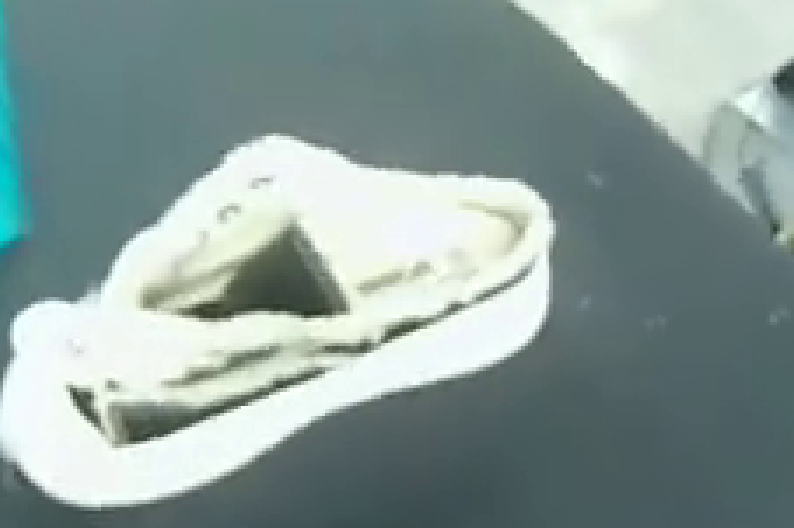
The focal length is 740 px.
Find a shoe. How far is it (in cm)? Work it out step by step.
Position in the image: (306, 288)
Endpoints: (210, 176), (312, 421)
Apparent size = √((312 − 210)² + (421 − 176)²) = 265 px
Physical size ≈ 11.5 cm
Depth = focal length × physical size ÷ apparent size = 740 × 11.5 ÷ 265 = 32.1 cm
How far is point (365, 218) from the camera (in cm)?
33.8
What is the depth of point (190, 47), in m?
0.517
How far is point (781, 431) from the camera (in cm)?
30.9
